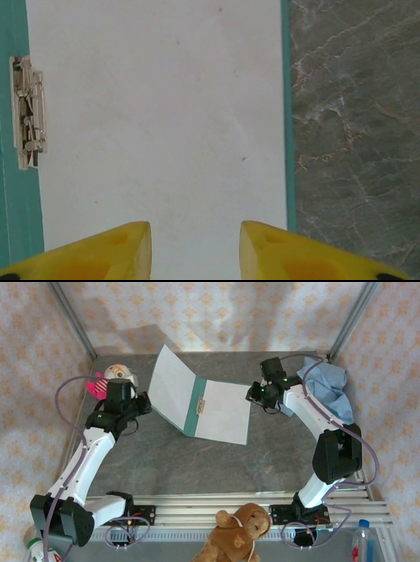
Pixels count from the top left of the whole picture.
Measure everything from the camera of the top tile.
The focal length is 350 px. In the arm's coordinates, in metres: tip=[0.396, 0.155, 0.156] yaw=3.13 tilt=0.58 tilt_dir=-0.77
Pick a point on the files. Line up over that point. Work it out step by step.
Files: at (156, 74)
Where the gripper would land: (289, 150)
Offset right in the image ~ -0.094 m
Offset up in the image ~ 0.048 m
Image right, in the arm's axes = (cos(yaw), sin(yaw)) = (cos(3.13), sin(3.13)) = (-1.000, 0.012)
Image up, in the arm's axes = (-sin(yaw), cos(yaw)) = (-0.012, -1.000)
Move = offset right * image right + offset up * image up = -0.094 * (-1.000, 0.012) + 0.048 * (-0.012, -1.000) = (0.093, -0.049) m
Target = tip + move = (0.396, 0.155) + (0.093, -0.049) = (0.489, 0.106) m
Distance to move = sqrt(0.093**2 + (-0.049)**2) = 0.105 m
Lined up to begin with (within 0.02 m)? 0.105 >= 0.02, so no
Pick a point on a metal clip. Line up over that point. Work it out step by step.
Metal clip: at (25, 114)
Where the gripper would land: (289, 150)
Offset right in the image ~ -0.223 m
Offset up in the image ~ 0.015 m
Image right, in the arm's axes = (cos(yaw), sin(yaw)) = (cos(3.13), sin(3.13)) = (-1.000, 0.012)
Image up, in the arm's axes = (-sin(yaw), cos(yaw)) = (-0.012, -1.000)
Move = offset right * image right + offset up * image up = -0.223 * (-1.000, 0.012) + 0.015 * (-0.012, -1.000) = (0.223, -0.018) m
Target = tip + move = (0.396, 0.155) + (0.223, -0.018) = (0.619, 0.137) m
Distance to move = sqrt(0.223**2 + (-0.018)**2) = 0.224 m
Lined up to begin with (within 0.02 m)? 0.224 >= 0.02, so no
